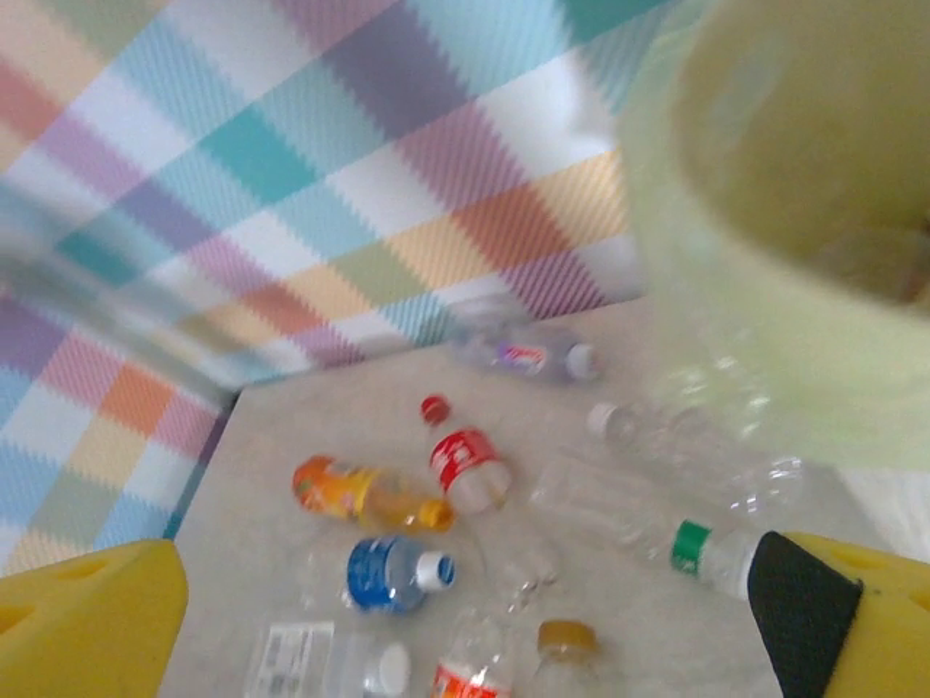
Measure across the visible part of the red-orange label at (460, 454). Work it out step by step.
Physical size ~ 5.5 cm
Edges: (433, 471), (486, 439)
Size in the image = sqrt((486 - 433)**2 + (471 - 439)**2) = 62 px
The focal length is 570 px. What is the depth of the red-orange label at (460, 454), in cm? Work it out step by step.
Depth = focal length * physical size / size in the image = 570 * 5.5 / 62 = 50.6 cm
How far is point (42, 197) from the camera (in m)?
0.646
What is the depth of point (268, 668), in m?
0.510
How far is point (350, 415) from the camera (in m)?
0.739
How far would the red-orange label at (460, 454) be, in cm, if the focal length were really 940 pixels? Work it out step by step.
Depth = focal length * physical size / size in the image = 940 * 5.5 / 62 = 83.4 cm
